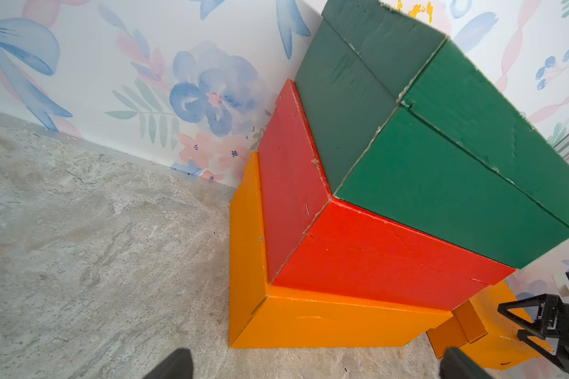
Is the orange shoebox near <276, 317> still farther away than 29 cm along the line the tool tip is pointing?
No

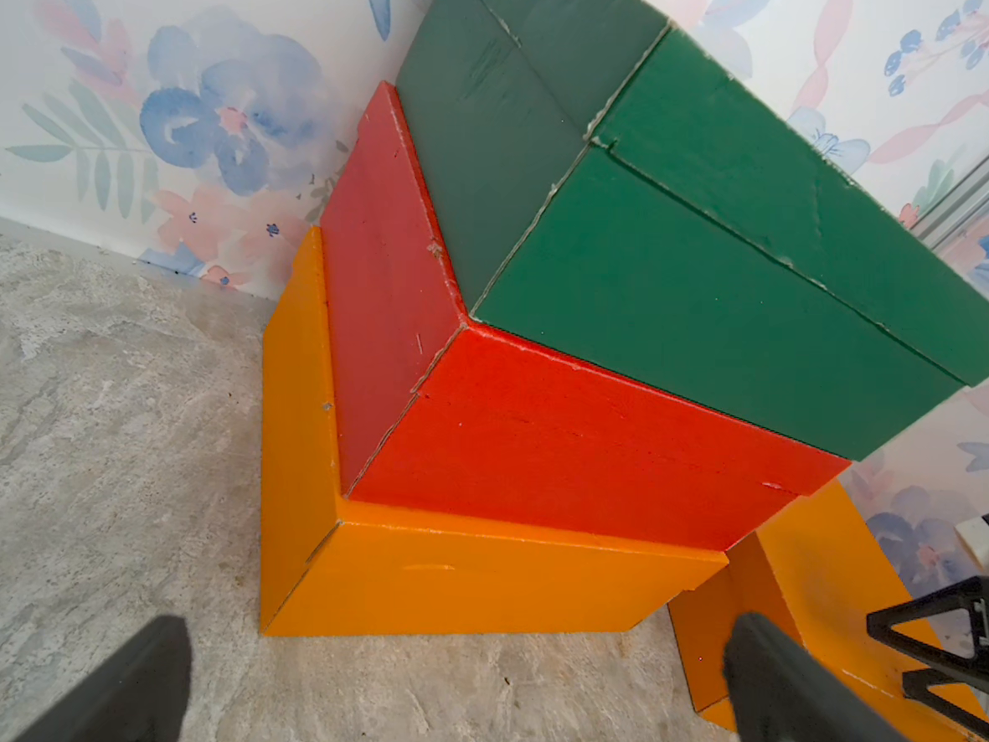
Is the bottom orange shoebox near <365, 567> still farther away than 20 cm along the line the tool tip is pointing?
No

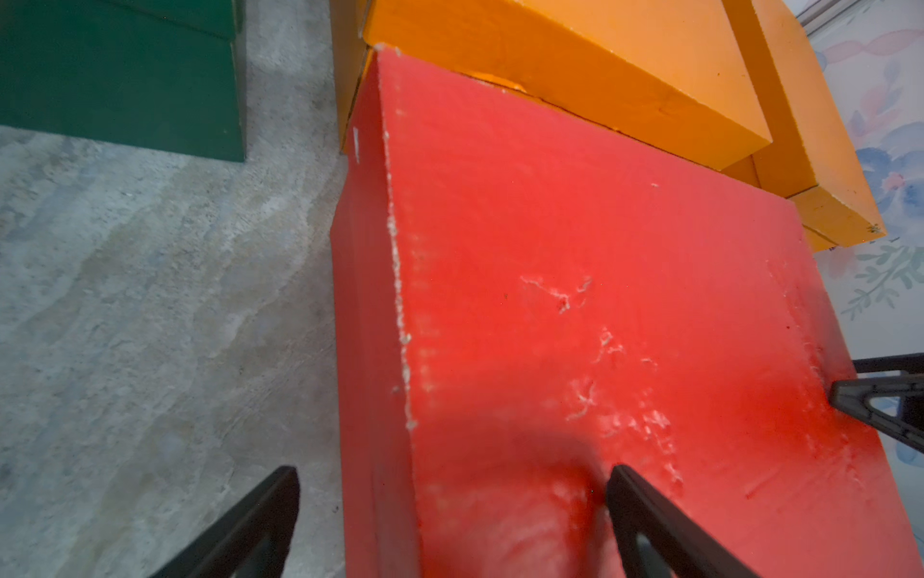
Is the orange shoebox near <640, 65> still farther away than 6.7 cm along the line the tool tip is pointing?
Yes

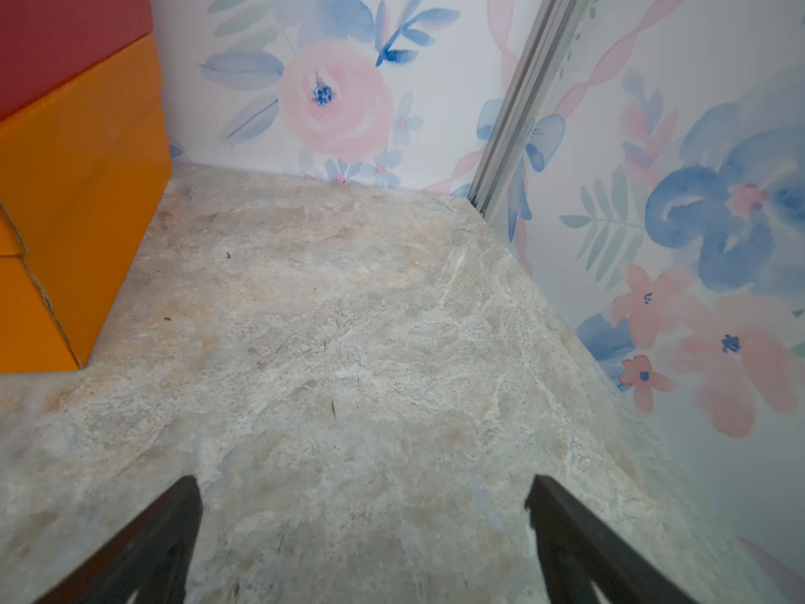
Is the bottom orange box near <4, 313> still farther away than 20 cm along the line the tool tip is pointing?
No

